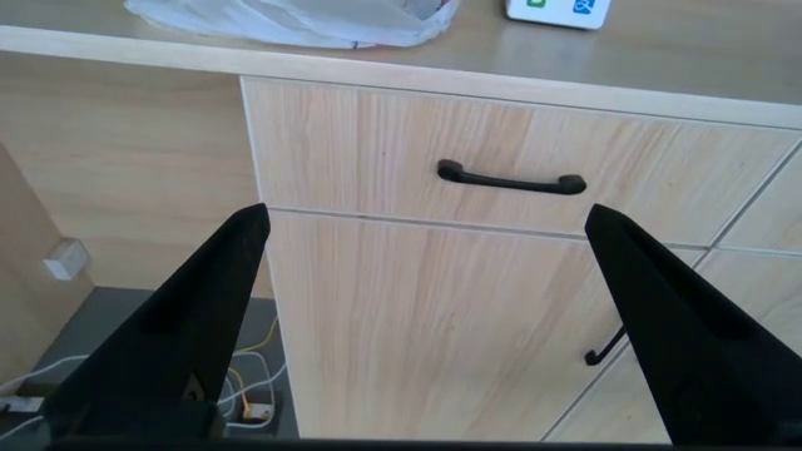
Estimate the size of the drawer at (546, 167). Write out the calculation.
Real size ≈ 43.5 cm
Edge pixels: (253, 141), (754, 187)
Apparent size = sqrt((754 - 253)^2 + (187 - 141)^2) = 503 px
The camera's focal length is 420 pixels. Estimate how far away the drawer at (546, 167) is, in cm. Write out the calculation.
Distance = focal length * real size / apparent size = 420 * 43.5 / 503 = 36.3 cm
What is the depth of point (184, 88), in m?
0.837
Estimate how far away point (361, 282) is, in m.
0.466
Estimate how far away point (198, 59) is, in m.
0.295
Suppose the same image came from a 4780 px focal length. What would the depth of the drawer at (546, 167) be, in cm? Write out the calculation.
Distance = focal length * real size / apparent size = 4780 * 43.5 / 503 = 413.4 cm
